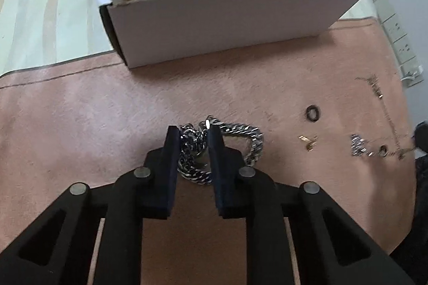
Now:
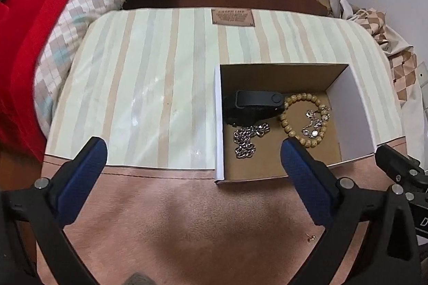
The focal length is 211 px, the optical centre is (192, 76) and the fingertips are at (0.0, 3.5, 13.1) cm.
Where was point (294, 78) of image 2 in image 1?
out of view
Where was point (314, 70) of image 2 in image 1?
out of view
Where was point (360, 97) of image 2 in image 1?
out of view
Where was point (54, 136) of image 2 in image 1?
out of view
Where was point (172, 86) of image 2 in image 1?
out of view
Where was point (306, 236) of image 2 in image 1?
[302, 141]
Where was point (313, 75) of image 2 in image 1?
out of view
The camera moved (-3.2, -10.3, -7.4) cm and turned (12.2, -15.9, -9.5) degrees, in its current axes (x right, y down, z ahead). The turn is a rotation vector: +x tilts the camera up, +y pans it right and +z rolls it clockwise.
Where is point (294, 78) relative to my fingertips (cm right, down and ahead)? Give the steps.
Match in image 1: out of view, so can't triangulate
Depth: about 24.4 cm
Right of the camera: about 12.9 cm
Down from the camera: about 0.3 cm
From the fingertips = (right, down, depth) - fingertips = (12.9, 0.3, 24.4) - (0.0, 3.5, 13.1) = (12.9, -3.2, 11.3) cm
Between the fingers? no
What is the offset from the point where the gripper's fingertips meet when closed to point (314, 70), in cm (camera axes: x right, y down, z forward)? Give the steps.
Match in image 1: out of view, so can't triangulate
Depth: about 22.8 cm
Right of the camera: about 15.0 cm
Down from the camera: about -0.8 cm
From the fingertips = (right, down, depth) - fingertips = (15.0, -0.8, 22.8) - (0.0, 3.5, 13.1) = (15.0, -4.3, 9.7) cm
Between the fingers? no
